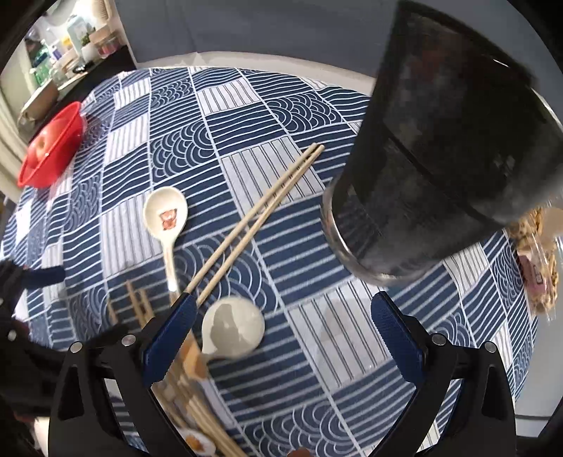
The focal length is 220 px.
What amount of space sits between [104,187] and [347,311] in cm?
27.9

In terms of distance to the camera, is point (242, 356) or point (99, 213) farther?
point (99, 213)

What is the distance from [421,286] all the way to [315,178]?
134 millimetres

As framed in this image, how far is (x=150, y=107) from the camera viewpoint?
0.774 feet

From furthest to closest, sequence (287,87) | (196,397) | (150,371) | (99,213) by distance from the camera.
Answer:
(287,87), (99,213), (196,397), (150,371)

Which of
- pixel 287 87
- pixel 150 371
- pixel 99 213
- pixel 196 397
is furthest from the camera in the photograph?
pixel 287 87

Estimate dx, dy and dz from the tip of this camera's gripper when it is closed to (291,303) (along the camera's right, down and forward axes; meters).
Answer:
(0.007, 0.013, 0.019)

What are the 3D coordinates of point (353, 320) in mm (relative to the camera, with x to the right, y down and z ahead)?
(54, 64, 144)

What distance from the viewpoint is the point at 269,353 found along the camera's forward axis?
13.6 cm

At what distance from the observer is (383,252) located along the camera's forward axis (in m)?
0.119

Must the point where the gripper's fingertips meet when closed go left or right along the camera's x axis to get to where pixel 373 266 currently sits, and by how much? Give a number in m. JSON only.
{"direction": "right", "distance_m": 0.064}

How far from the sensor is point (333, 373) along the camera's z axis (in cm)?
12.9

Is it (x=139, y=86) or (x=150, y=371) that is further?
(x=139, y=86)

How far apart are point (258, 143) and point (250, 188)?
0.177 ft

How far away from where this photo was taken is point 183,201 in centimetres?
16.2

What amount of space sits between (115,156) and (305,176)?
23.7 centimetres

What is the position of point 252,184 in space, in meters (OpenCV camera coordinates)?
(-0.024, -0.043, 0.184)

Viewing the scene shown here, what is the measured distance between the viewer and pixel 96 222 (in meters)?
0.170

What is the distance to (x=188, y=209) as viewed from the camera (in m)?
0.175

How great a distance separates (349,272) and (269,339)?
0.077 m

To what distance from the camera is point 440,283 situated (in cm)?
15.2

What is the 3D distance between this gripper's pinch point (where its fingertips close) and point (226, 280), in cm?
4.8

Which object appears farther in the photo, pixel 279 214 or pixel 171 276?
pixel 279 214

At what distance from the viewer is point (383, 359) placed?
0.432 ft

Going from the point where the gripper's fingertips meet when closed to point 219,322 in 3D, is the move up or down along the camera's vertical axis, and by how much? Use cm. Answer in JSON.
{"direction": "down", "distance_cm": 2.6}

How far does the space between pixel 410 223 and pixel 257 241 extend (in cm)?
11.1

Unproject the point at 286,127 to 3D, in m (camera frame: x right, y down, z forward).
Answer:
(0.006, -0.112, 0.210)
